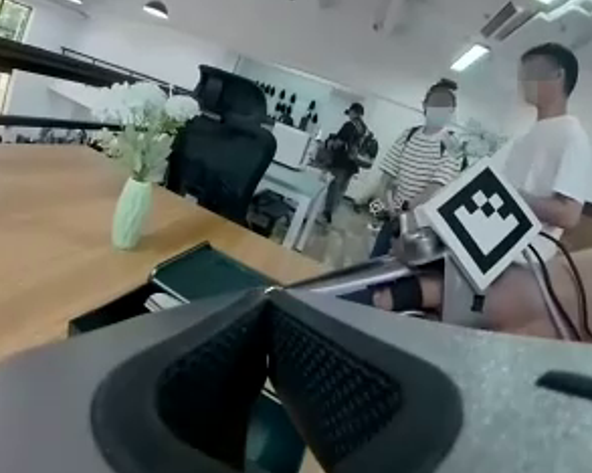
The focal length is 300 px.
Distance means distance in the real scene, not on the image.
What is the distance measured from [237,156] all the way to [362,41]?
5146 millimetres

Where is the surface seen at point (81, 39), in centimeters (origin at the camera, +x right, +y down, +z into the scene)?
(-477.9, -412.7, 478.3)

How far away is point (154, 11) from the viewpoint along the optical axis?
4048mm

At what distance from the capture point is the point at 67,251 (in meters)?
0.404

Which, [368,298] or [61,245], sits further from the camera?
[61,245]

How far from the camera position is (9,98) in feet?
16.574

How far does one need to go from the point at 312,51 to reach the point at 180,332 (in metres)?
5.902

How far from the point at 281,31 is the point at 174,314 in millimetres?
6005

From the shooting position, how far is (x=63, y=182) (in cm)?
57.1

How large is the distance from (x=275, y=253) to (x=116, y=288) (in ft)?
1.311

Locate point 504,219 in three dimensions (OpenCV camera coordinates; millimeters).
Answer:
(141, -5, 193)

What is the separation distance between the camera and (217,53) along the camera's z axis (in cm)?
499.2

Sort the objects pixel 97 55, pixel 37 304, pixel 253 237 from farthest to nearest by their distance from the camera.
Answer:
pixel 97 55 → pixel 253 237 → pixel 37 304

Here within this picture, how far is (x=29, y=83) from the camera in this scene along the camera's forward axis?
5.073 meters

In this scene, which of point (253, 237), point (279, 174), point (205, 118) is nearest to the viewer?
point (253, 237)

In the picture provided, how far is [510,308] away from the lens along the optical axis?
19.6 cm

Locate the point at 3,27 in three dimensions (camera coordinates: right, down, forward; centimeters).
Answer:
(-647.2, -414.0, 379.7)

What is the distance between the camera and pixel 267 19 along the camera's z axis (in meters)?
4.696

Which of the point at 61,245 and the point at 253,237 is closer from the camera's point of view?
the point at 61,245

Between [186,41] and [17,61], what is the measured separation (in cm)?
558.8

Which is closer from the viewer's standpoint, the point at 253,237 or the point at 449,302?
the point at 449,302

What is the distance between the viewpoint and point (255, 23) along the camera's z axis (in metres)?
4.709

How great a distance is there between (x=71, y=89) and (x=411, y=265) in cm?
806.4
